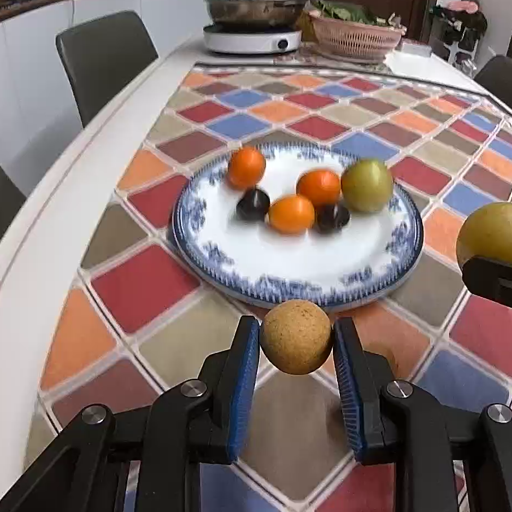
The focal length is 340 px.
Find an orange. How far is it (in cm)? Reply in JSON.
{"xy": [292, 213], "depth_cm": 26.9}
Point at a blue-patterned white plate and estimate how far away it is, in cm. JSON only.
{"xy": [346, 268], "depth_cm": 25.8}
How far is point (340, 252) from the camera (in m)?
0.272
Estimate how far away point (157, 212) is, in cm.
29.4
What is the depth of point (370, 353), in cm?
9.8
